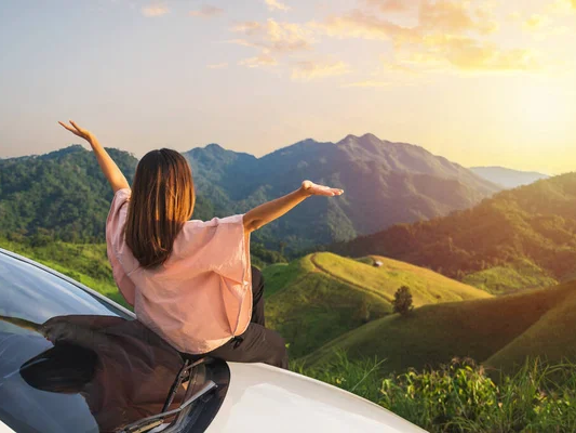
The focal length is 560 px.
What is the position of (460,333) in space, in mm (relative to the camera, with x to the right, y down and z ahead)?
(4881, 3311, 15713)

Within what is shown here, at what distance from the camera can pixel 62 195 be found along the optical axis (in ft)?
191

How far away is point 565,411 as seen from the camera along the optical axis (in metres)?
3.06

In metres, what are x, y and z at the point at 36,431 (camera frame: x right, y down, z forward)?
(-0.59, 0.51, 1.30)

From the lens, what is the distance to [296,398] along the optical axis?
1737 mm

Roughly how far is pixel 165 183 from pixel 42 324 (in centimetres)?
58

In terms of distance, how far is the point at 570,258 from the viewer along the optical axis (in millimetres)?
45408

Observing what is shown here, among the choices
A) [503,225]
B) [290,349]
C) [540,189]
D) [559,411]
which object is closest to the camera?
[559,411]

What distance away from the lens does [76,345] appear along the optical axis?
5.27 ft

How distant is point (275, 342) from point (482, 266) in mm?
47066

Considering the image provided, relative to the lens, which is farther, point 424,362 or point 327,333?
point 327,333

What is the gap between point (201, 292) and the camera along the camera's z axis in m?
1.90

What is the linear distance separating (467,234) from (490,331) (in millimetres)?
39440

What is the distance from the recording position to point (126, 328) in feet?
5.87

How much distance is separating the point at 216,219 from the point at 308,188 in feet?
1.09

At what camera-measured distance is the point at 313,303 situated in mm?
32761

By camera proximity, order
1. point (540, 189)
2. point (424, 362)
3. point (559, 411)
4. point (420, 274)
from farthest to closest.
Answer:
point (540, 189)
point (420, 274)
point (424, 362)
point (559, 411)

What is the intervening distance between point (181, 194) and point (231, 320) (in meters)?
0.47

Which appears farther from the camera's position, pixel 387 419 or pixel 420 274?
pixel 420 274

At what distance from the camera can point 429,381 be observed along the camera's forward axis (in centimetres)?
376

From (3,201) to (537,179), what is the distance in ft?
198

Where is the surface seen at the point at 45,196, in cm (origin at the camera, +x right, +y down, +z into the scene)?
(-2525, -208, 5777)

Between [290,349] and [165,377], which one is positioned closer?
[165,377]
